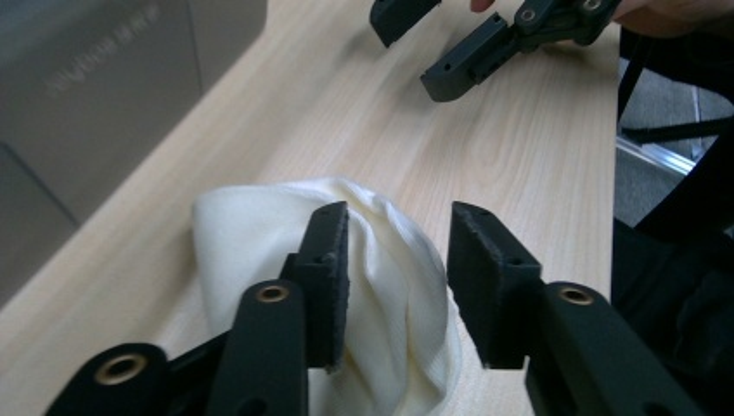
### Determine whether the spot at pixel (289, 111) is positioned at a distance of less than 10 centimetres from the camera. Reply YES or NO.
NO

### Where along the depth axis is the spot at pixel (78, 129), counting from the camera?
11.1 centimetres from the camera.

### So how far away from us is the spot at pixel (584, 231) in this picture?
I'd say 18.4 centimetres.

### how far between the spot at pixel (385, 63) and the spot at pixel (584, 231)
Roughly 13.9 centimetres.

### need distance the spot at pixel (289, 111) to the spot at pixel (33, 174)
Roughly 10.4 centimetres in a straight line.

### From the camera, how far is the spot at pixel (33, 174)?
Close to 10.4 centimetres.

